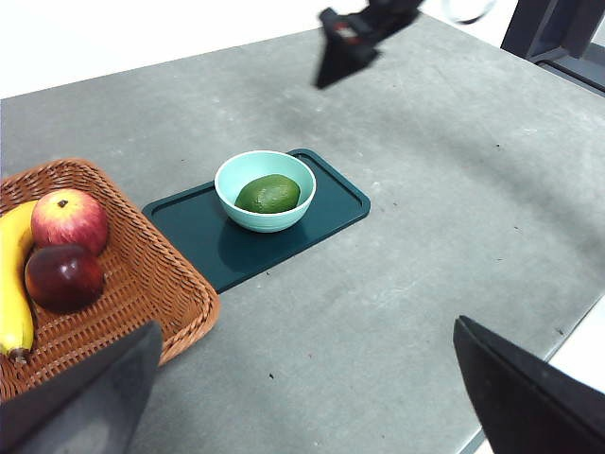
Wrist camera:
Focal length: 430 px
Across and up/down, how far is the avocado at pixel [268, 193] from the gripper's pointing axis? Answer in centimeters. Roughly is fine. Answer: The alignment correction needed for the avocado at pixel [268, 193] in the gripper's frame is 5 centimeters left and 7 centimeters down.
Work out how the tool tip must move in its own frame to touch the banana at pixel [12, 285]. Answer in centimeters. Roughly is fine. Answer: The fingertips will meet the banana at pixel [12, 285] after a gripper-frame move of 27 centimeters left, 12 centimeters down and 24 centimeters forward.
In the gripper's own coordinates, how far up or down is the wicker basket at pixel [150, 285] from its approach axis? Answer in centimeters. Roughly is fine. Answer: The TCP, moving up or down in gripper coordinates to center on the wicker basket at pixel [150, 285], needs to go 14 centimeters down.
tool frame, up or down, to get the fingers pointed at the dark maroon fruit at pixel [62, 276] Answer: To aim directly at the dark maroon fruit at pixel [62, 276], the end effector must shift, in its own frame, down.
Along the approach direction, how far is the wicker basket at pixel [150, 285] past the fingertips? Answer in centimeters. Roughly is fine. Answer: About 28 centimeters.
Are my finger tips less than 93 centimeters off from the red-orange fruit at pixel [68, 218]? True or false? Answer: true
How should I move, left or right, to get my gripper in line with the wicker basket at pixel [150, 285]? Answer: Left, judging by the image.
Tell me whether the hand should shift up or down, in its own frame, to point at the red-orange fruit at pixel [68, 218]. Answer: In the gripper's frame, pointing straight at the red-orange fruit at pixel [68, 218] requires the gripper to move down.
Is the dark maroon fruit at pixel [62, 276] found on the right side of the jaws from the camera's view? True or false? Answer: false
